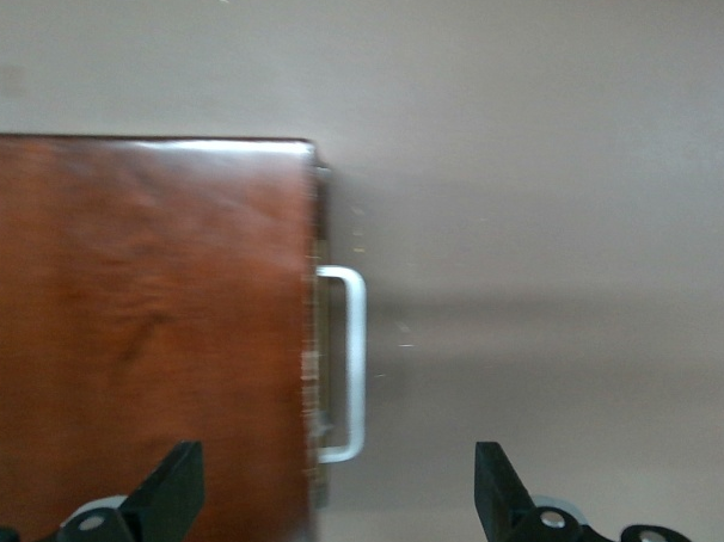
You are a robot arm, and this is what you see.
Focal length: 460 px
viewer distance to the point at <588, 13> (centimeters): 48.9
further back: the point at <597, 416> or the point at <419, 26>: point at <597, 416>
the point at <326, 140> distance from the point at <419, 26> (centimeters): 15.2
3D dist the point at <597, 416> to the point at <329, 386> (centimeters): 33.3
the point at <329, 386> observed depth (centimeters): 53.8
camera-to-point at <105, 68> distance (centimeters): 47.8
